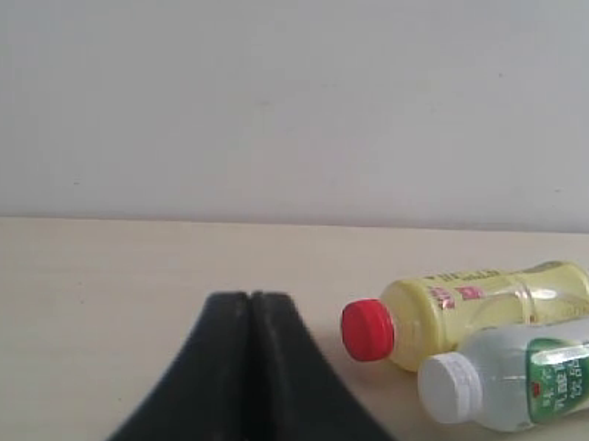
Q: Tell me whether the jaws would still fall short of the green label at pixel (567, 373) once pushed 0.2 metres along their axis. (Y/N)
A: Y
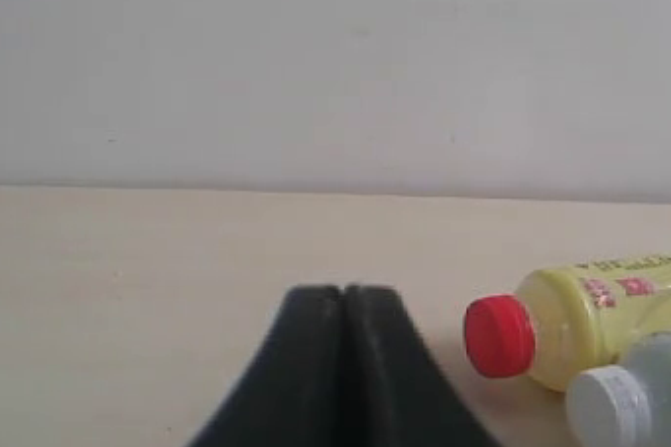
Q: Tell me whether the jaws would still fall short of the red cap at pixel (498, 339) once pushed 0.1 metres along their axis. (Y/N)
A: Y
